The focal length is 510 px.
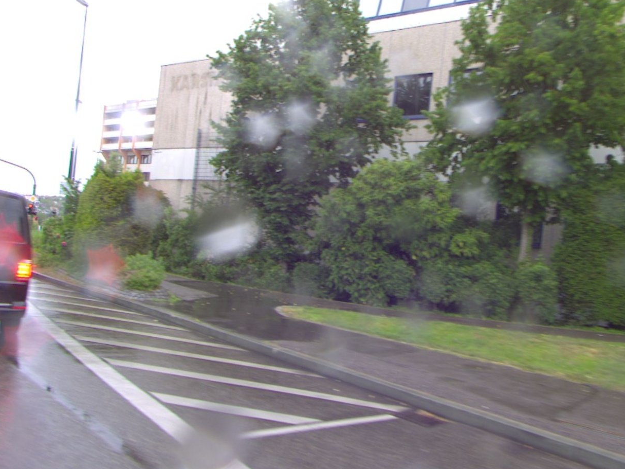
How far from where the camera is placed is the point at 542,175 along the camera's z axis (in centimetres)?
1291

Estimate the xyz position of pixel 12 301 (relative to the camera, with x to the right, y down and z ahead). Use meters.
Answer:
(-3.81, 0.83, 6.73)

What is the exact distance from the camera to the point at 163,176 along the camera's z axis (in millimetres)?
29239

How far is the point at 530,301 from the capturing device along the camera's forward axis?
13.2 meters

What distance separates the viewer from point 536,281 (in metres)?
13.2

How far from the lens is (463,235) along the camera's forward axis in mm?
14870

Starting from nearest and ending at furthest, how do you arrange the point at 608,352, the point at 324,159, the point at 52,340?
the point at 608,352, the point at 324,159, the point at 52,340

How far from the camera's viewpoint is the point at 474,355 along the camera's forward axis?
9.00 m

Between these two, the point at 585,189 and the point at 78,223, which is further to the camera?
the point at 78,223

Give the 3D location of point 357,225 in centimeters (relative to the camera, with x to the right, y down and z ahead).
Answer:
(144, -26, 1612)

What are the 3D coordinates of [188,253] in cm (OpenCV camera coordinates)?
(-547, 82, 2298)

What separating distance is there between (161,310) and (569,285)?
33.3 ft

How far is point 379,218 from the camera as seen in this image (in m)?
15.4

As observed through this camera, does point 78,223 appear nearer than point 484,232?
No

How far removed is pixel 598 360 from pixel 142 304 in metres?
9.48

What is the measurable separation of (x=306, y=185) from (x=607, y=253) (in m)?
9.98

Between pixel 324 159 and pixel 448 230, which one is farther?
pixel 324 159

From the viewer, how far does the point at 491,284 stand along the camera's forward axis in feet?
45.0

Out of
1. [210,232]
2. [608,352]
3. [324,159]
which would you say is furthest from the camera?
[210,232]

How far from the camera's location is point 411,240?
50.5 ft

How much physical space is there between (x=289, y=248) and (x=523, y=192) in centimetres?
868

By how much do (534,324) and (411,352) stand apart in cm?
592

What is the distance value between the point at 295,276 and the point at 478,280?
6.46 meters
